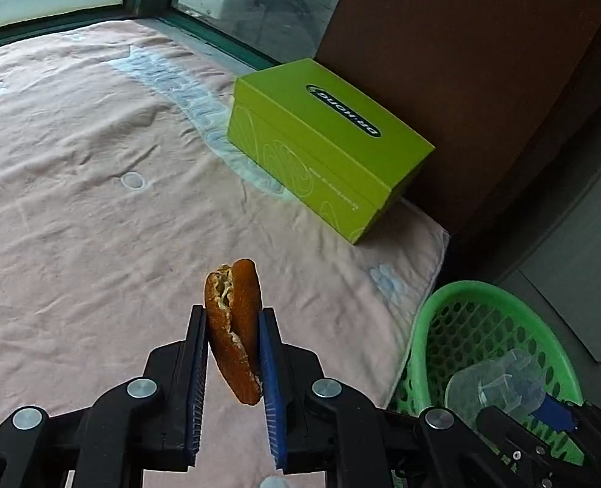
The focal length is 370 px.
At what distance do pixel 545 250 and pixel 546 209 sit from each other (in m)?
0.09

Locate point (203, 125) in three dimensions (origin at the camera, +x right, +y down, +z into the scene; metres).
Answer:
(-0.120, -0.150, 0.444)

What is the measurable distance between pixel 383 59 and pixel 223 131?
22.8cm

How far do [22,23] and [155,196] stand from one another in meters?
0.50

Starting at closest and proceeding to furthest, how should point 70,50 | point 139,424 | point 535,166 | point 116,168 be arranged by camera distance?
point 139,424, point 116,168, point 70,50, point 535,166

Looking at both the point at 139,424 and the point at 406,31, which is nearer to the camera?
the point at 139,424

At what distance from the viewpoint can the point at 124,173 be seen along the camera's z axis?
338mm

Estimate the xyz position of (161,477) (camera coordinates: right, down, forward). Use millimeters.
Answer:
(-79, 148, 189)

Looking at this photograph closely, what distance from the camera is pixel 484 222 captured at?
797 mm

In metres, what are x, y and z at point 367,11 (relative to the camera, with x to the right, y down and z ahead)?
(0.098, -0.288, 0.402)

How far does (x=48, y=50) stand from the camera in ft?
1.40

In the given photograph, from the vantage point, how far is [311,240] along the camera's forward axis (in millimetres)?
378

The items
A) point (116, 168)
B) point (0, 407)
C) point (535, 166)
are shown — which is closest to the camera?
point (0, 407)

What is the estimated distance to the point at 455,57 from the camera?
384 millimetres

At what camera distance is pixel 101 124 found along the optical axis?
362 millimetres

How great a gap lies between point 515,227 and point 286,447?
0.84m

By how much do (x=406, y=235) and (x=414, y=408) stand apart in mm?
235

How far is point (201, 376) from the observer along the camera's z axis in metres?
0.09

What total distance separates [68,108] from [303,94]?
0.28 meters

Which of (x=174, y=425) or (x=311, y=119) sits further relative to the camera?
(x=311, y=119)

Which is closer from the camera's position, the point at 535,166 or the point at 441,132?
the point at 441,132

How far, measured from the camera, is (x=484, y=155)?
427 mm

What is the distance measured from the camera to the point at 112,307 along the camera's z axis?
0.25 meters
